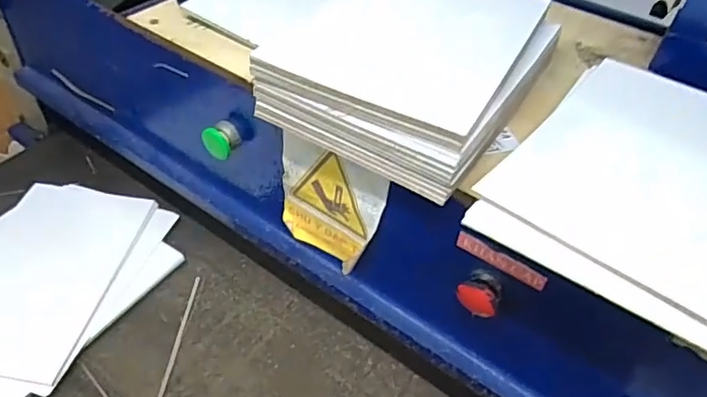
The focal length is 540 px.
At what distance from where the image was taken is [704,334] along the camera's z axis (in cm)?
34.0

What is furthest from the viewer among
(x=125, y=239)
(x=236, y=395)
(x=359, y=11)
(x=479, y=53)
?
(x=125, y=239)

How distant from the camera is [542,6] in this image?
583mm

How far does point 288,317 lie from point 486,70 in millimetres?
419

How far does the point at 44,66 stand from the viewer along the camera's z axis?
817 millimetres

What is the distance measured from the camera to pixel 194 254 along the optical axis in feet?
2.575

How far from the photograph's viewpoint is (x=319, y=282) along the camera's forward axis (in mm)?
633

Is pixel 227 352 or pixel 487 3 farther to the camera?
pixel 227 352

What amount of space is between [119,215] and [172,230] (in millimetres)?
82

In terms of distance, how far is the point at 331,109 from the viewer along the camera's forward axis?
45.6cm

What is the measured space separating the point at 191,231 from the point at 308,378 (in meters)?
0.292

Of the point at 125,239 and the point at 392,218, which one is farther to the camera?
the point at 125,239

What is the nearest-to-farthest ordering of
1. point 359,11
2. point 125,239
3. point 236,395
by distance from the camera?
point 359,11
point 236,395
point 125,239

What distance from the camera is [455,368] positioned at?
0.565 metres

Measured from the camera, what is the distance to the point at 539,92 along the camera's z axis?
1.898ft

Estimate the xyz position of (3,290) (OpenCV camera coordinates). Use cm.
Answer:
(-48.1, 12.6, 72.8)

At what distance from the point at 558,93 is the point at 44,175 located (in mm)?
803

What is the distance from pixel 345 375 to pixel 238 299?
0.597 feet

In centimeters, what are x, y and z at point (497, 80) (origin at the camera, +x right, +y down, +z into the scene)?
(12.7, -10.4, 47.8)

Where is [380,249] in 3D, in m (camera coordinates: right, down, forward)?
(0.028, 0.053, 0.564)

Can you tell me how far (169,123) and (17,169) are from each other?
0.404 metres

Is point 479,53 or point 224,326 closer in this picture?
point 479,53

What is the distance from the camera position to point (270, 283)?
2.500ft
